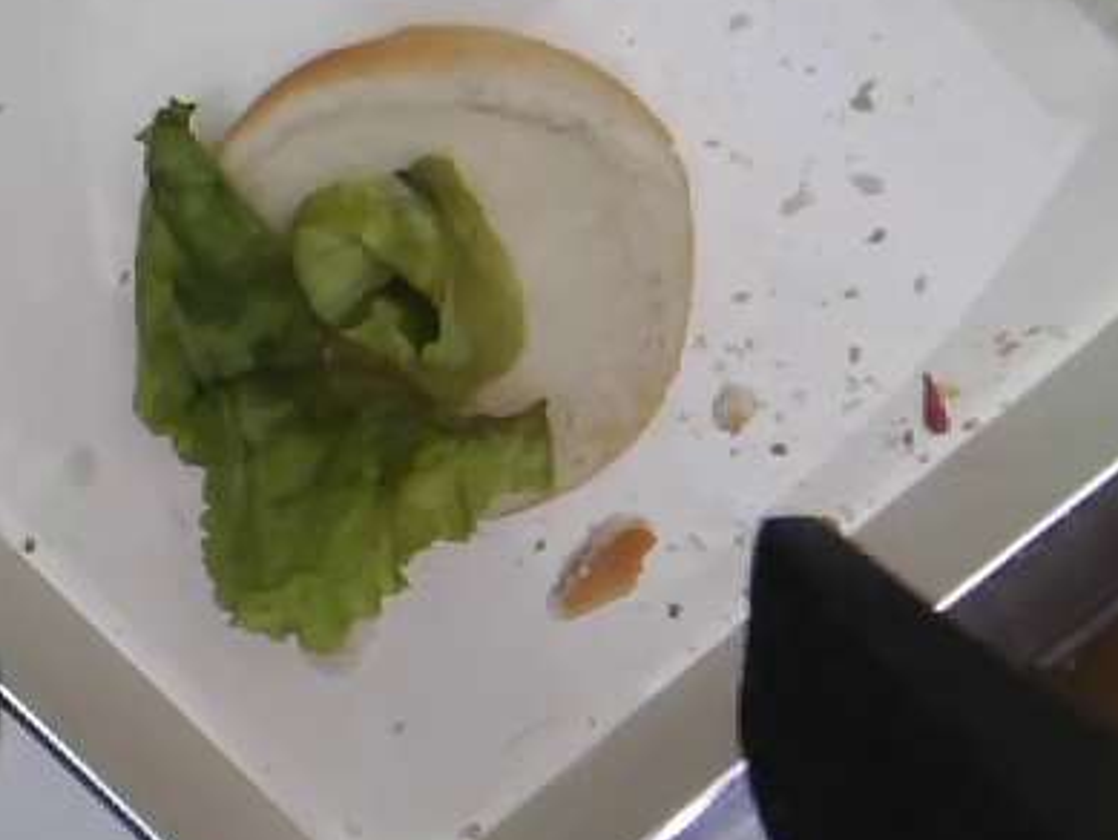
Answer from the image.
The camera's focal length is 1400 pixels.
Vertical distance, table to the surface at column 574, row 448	0.000 m.
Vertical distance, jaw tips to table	0.131 m.
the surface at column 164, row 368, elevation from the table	0.016 m.
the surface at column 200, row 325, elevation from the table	0.026 m.
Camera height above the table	0.240 m.
